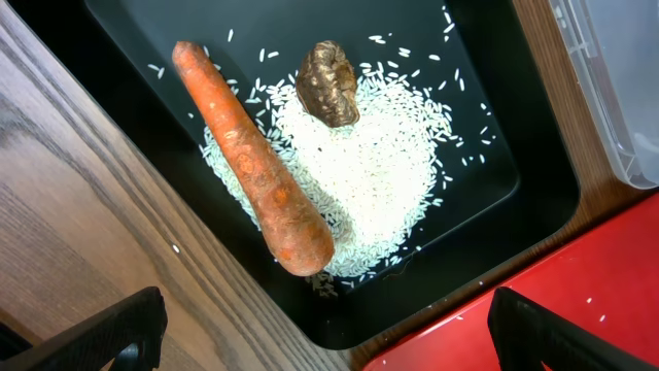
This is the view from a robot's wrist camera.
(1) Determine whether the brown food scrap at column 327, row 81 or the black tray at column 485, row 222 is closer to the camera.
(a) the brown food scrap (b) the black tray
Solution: a
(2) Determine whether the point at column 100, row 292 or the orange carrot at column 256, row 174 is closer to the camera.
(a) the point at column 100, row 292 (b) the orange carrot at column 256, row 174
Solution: b
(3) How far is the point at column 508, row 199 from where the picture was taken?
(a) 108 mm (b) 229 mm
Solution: b
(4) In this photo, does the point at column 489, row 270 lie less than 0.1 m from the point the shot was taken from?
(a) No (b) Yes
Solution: a
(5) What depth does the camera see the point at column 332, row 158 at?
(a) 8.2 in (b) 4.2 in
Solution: a
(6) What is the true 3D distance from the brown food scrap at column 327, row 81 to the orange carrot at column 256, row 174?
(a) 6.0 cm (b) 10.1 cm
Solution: a
